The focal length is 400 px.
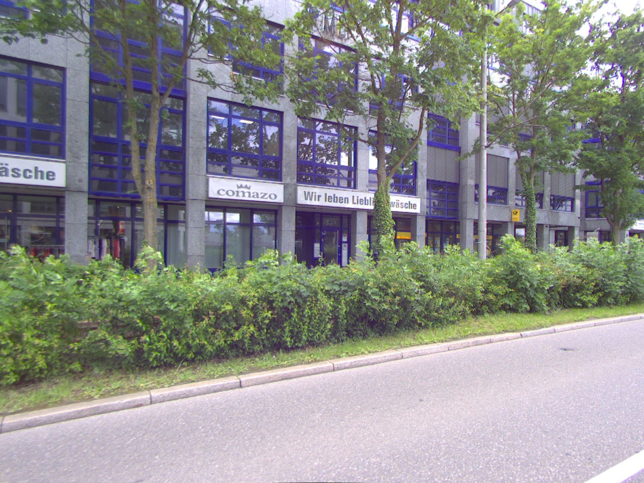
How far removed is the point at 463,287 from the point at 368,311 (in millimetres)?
2421

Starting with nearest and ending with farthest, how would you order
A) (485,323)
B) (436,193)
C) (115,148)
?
1. (485,323)
2. (115,148)
3. (436,193)

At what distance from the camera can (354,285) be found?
6.02 meters

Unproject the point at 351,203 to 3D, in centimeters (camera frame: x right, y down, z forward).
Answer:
(134, -163, 1783)

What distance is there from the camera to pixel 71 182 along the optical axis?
12493 millimetres

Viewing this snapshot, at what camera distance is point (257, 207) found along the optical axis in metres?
18.6

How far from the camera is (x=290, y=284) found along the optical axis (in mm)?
5419

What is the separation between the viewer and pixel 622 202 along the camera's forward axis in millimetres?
21090

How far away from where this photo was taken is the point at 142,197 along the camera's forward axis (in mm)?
9854

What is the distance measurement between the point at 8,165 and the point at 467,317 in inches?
513

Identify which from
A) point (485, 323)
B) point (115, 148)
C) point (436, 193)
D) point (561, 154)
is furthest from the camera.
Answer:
point (436, 193)

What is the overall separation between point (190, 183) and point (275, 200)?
133 inches

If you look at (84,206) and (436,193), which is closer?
(84,206)

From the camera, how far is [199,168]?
14.5 metres

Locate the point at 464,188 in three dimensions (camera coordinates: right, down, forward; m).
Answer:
(7.89, -2.85, 22.02)

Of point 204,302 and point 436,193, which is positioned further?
point 436,193

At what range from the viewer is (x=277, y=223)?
54.1 feet

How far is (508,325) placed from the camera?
725 centimetres

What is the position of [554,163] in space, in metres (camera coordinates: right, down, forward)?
(10.74, -3.45, 18.31)

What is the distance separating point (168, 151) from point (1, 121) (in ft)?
15.8

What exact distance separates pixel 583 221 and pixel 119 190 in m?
35.0

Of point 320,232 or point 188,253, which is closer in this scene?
point 188,253

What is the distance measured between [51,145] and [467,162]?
1930cm
